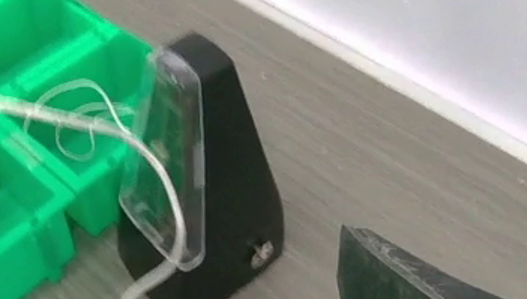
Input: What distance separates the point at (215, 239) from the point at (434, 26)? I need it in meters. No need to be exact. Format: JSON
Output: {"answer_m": 0.31}
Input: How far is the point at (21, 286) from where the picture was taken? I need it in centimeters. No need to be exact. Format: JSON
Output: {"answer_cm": 45}
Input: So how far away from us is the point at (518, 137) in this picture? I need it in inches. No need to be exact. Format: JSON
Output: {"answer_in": 24}
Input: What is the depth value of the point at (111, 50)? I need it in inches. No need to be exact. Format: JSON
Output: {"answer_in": 22}
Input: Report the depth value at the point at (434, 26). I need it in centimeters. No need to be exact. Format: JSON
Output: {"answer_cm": 61}
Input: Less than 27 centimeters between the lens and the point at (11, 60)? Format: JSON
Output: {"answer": false}
